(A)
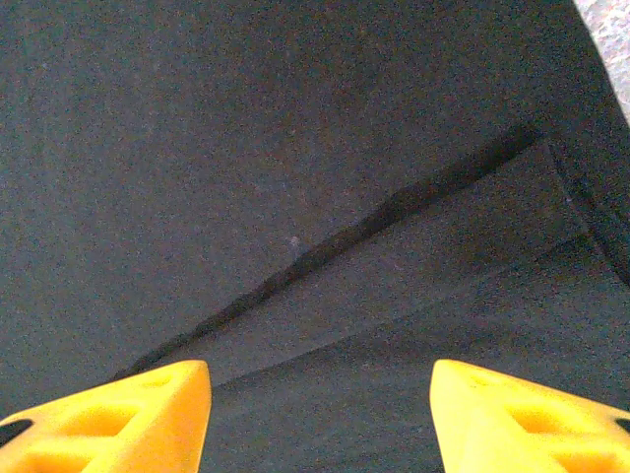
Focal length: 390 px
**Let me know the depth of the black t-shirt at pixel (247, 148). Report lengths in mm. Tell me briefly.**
Around 144 millimeters.

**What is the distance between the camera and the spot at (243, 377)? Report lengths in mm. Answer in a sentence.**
The spot at (243, 377) sits about 189 millimeters away.

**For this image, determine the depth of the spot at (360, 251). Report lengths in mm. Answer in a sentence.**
The camera is 142 millimeters from the spot at (360, 251).

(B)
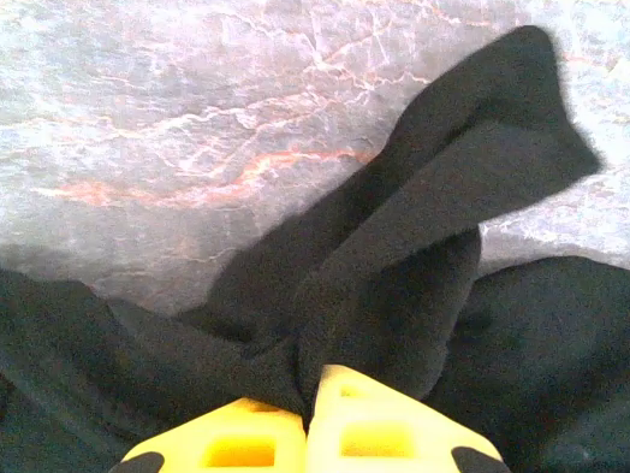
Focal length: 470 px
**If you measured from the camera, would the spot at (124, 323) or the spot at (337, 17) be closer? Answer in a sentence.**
The spot at (124, 323) is closer to the camera.

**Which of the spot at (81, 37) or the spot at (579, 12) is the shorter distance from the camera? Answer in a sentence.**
That would be the spot at (81, 37).

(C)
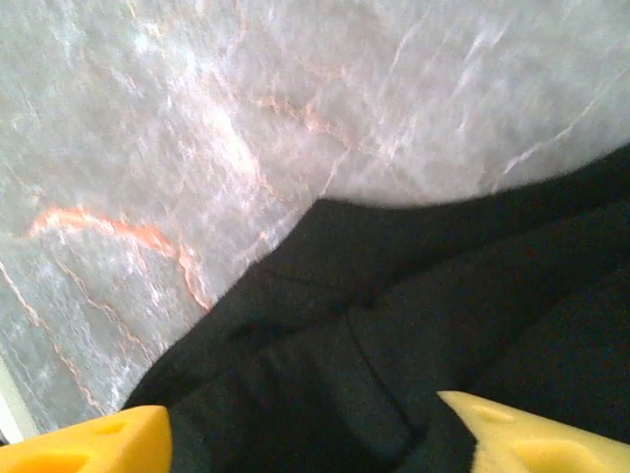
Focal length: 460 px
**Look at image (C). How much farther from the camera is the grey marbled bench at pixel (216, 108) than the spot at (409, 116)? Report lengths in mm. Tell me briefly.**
Roughly 22 millimeters.

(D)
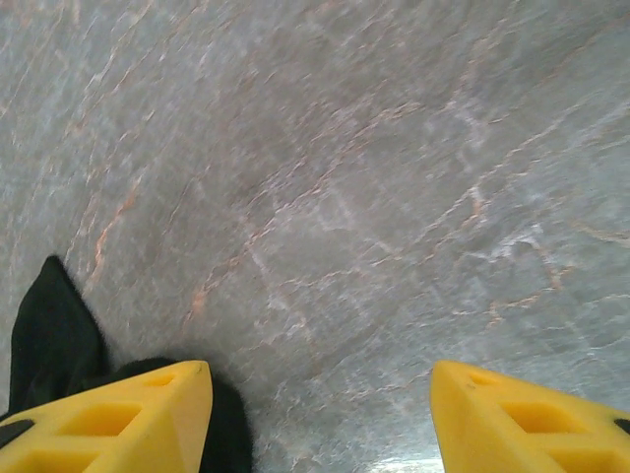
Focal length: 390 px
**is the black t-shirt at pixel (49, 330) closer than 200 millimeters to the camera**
No

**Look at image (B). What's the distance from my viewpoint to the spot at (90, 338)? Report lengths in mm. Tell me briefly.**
About 191 millimeters from the camera.

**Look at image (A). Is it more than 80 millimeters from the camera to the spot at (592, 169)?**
Yes

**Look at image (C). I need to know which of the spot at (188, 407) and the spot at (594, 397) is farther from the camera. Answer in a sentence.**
I think the spot at (188, 407).

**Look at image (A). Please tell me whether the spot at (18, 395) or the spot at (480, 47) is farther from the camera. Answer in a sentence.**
The spot at (18, 395) is further away.

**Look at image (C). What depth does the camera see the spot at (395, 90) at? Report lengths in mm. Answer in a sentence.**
I'd say 115 millimeters.

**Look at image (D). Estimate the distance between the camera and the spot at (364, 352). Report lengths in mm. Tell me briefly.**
220 millimeters from the camera.

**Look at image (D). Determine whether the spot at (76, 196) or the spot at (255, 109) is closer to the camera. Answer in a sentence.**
That would be the spot at (255, 109).

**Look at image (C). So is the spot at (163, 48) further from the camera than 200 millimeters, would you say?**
No

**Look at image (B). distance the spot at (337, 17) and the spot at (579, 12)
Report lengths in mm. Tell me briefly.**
roughly 141 millimeters

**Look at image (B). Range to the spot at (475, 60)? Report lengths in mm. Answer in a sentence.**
It's about 248 millimeters away.

